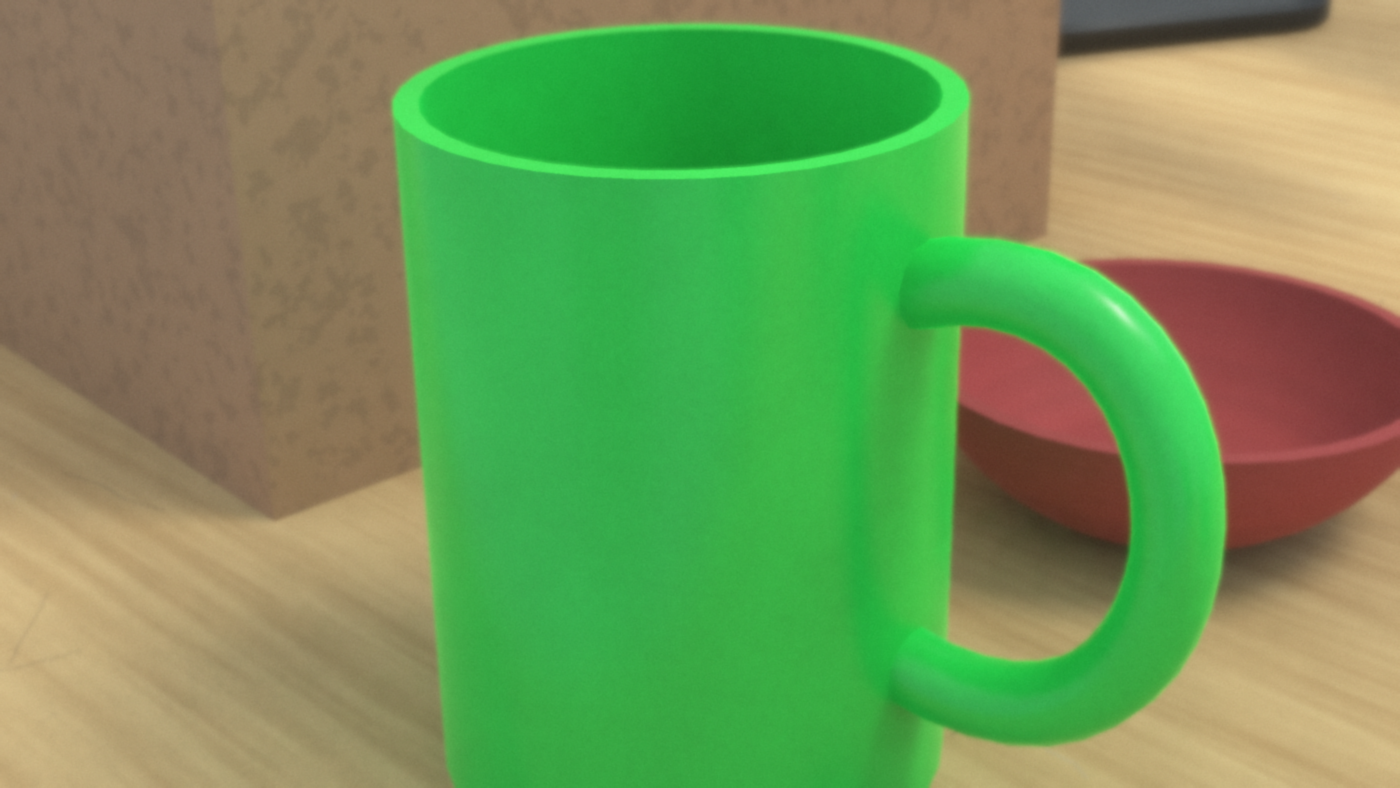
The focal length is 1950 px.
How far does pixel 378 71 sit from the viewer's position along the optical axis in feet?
1.01

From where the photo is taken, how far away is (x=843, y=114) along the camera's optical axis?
0.25 m

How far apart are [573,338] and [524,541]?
0.089 feet

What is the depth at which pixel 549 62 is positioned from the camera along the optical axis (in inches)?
9.92

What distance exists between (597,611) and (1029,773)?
69mm

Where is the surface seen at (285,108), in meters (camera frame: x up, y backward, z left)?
(0.044, -0.300, 0.064)

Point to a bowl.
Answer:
(1250, 381)

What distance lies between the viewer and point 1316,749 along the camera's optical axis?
258mm

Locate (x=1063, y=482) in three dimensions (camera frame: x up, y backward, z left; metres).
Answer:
(-0.013, -0.288, -0.054)

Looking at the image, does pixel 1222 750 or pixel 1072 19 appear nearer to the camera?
pixel 1222 750

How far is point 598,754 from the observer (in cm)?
22.8

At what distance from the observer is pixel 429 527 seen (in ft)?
0.79

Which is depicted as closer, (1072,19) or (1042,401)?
(1042,401)

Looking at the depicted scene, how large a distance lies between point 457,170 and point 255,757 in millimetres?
95

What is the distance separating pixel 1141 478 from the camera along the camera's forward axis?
0.20 m

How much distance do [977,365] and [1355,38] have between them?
0.33 metres

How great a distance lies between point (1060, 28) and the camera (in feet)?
1.91

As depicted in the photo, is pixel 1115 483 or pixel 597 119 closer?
pixel 597 119
